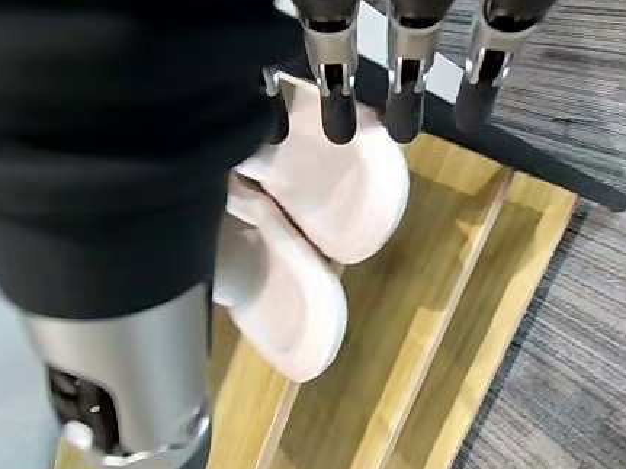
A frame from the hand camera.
The surface at [291, 37] is at a depth of 2.4 in.
Of the surface at [276, 299] and the surface at [392, 50], the one in front from the camera's view is the surface at [392, 50].
The depth of the surface at [111, 443] is 2.5 in.
In the comparison between the surface at [580, 330] and the surface at [102, 450], the closer to the camera is the surface at [102, 450].
Looking through the camera, the surface at [604, 247] is about 22.6 in away.
The actual distance between the surface at [604, 247] and the surface at [111, 443] is close to 25.7 in.
